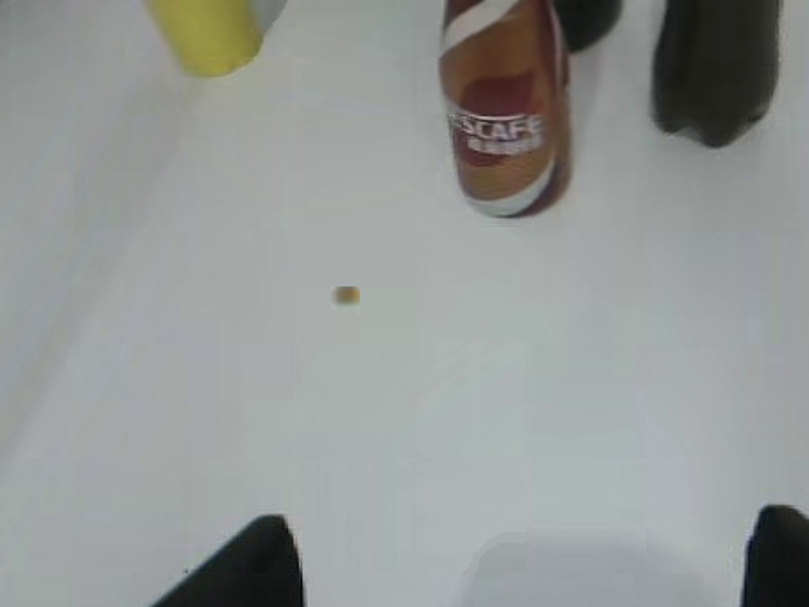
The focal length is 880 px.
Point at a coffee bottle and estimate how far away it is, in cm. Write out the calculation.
Position in the image: (502, 52)
Edge pixels: (447, 109), (567, 105)
Apparent span = √((567 − 447)² + (109 − 105)²) = 120 px
Physical span ≈ 4.7 cm
Depth = focal length × physical span / apparent span = 880 × 4.7 / 120 = 34.5 cm
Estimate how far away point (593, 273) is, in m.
0.355
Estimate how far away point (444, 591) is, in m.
0.297
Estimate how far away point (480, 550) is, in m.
0.303
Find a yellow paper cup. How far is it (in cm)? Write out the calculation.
Position in the image: (212, 34)
Edge pixels: (165, 38), (262, 38)
Apparent span = 262 − 165 = 97 px
Physical span ≈ 4.5 cm
Depth = focal length × physical span / apparent span = 880 × 4.5 / 97 = 40.8 cm
